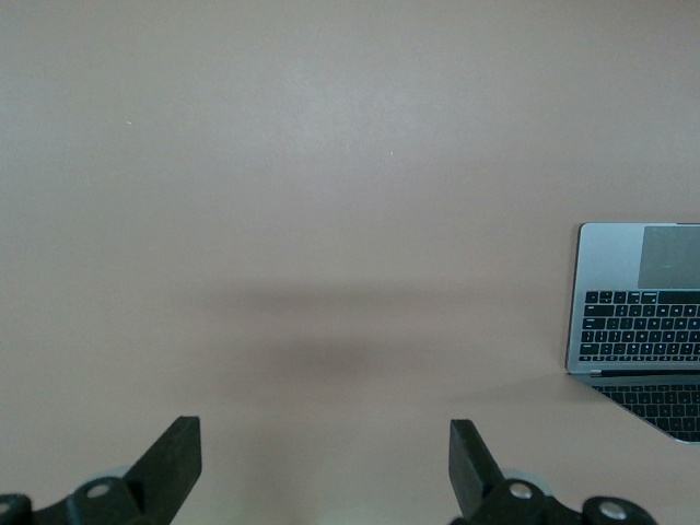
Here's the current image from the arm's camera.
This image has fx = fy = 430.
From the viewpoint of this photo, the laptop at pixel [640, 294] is 0.57 m away.
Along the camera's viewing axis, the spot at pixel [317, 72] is 0.52 m out.
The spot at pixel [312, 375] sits 0.59 m from the camera.
